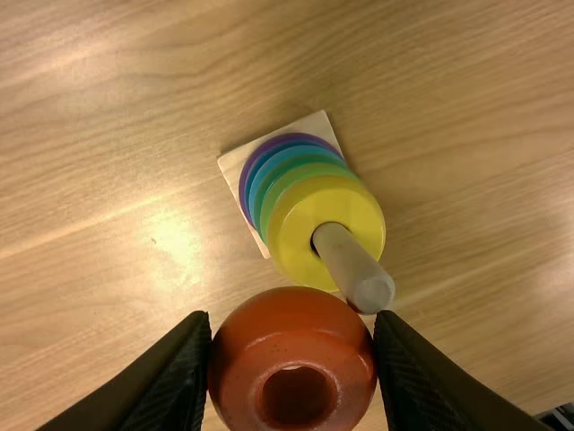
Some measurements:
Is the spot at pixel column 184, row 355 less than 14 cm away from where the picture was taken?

Yes.

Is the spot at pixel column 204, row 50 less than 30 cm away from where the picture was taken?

Yes.

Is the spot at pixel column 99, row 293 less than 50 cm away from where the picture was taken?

Yes.

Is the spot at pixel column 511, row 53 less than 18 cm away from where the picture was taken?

No.

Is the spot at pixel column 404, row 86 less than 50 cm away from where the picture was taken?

Yes.

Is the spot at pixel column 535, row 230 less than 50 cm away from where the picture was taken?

Yes.

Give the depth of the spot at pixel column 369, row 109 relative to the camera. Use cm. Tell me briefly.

I'd say 26.7 cm.

